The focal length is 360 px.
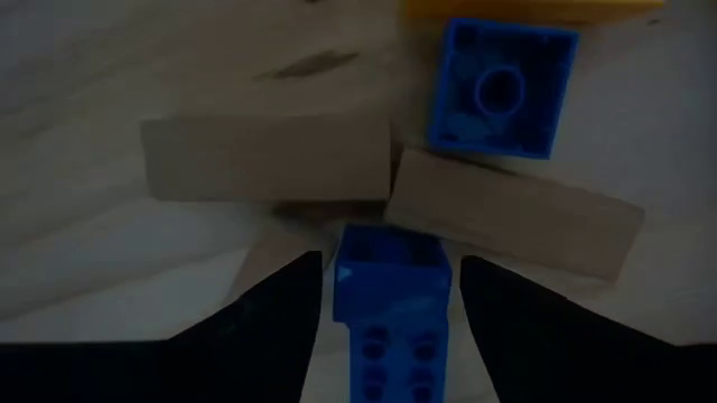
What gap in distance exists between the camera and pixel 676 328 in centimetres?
13.3

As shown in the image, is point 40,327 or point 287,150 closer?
point 287,150

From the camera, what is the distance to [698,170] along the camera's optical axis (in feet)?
0.387

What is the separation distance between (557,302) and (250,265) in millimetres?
91

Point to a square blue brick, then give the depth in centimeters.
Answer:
(501, 91), 10.1 centimeters

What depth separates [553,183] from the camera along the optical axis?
0.365 ft

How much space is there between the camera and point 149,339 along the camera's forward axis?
0.147m

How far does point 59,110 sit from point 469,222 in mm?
144

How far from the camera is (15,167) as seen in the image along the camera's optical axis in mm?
131

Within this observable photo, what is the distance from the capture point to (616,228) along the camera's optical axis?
4.50 inches

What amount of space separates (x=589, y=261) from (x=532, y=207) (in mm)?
28

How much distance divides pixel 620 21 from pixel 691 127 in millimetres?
41

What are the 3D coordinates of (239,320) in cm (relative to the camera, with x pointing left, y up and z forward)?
(2.1, -2.1, 6.4)

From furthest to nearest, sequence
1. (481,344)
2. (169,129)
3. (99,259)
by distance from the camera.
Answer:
(99,259)
(169,129)
(481,344)

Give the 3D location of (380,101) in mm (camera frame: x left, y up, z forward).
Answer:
(-6, 33, 118)

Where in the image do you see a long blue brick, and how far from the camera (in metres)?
(391, 319), 0.104 metres

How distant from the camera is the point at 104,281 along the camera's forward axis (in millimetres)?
141

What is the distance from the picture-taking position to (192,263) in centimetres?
13.7

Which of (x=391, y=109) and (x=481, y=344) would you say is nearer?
(x=481, y=344)
